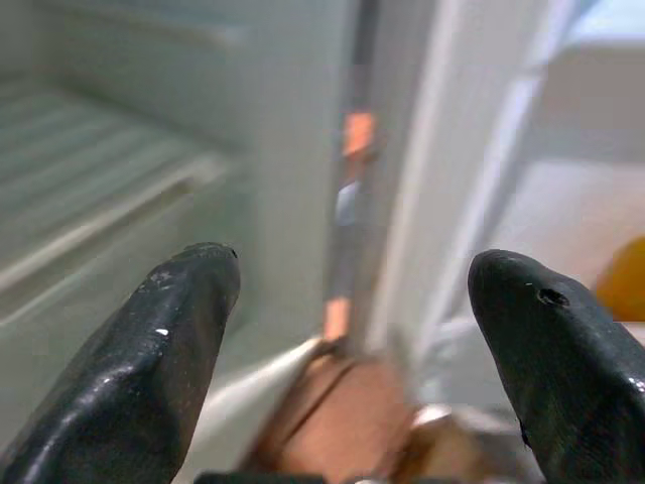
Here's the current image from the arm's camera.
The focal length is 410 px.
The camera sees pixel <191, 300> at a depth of 2.8 in.
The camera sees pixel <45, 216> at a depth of 10.0 in.
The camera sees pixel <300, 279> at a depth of 18.5 in.
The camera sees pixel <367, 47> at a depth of 11.3 in.
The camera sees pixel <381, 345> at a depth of 19.1 in.
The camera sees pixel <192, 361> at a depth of 2.8 in.
